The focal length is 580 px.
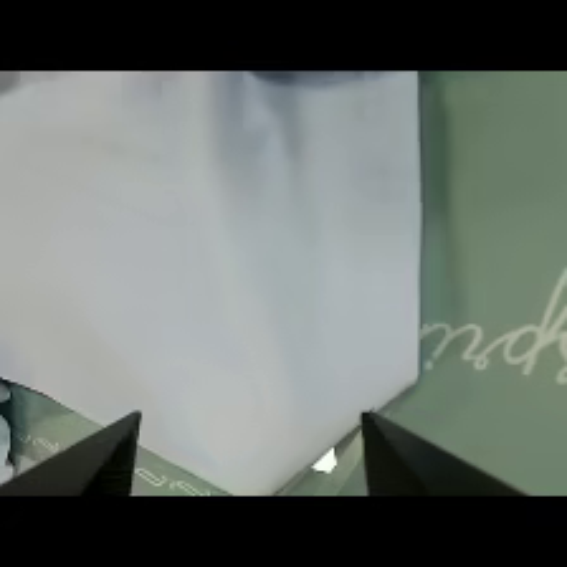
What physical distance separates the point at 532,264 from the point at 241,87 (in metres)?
0.13

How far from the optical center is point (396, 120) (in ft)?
0.68

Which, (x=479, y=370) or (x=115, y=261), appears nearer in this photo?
(x=479, y=370)

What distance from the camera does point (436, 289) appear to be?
21.9cm

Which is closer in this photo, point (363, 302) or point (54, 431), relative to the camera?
point (363, 302)

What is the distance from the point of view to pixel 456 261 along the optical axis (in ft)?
0.69

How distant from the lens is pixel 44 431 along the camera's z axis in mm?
432

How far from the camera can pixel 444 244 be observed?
212 mm

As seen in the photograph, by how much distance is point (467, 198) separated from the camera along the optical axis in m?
0.20

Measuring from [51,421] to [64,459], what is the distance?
288 millimetres

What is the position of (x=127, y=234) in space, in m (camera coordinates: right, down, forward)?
(-0.062, -0.042, 0.301)

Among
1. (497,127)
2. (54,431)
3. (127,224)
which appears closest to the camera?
(497,127)

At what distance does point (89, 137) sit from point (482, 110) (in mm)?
193

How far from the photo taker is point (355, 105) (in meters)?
0.21

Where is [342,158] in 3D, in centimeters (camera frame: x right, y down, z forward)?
(3.7, -6.0, 22.3)

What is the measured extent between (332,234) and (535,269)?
75 millimetres

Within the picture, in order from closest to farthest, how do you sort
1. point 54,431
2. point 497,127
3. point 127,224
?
point 497,127 → point 127,224 → point 54,431

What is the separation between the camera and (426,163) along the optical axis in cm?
20.7

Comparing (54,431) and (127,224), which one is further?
(54,431)

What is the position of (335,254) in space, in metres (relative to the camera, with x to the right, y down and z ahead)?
(0.036, -0.025, 0.235)

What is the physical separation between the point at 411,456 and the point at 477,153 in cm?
10.7

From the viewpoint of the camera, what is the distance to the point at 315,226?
23.7cm

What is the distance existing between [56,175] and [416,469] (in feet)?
0.84
